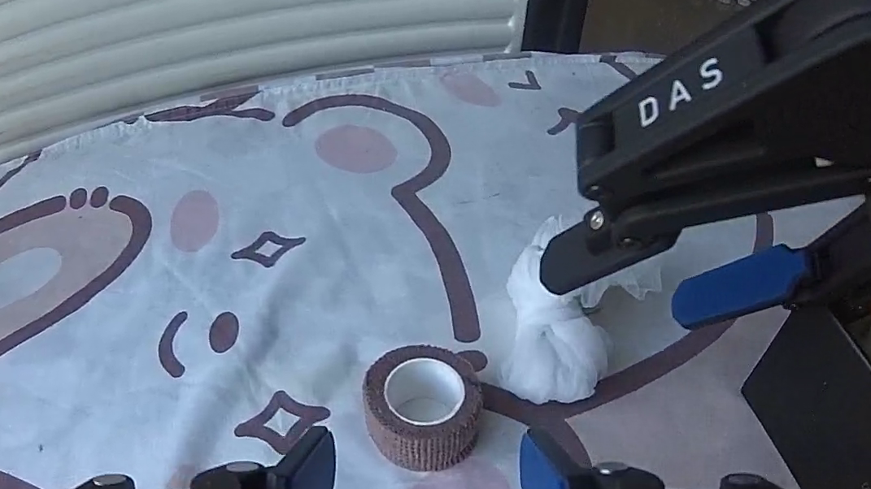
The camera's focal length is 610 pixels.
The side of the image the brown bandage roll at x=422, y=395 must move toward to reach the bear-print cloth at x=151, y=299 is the left.
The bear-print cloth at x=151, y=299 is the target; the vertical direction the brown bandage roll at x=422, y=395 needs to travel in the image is up.
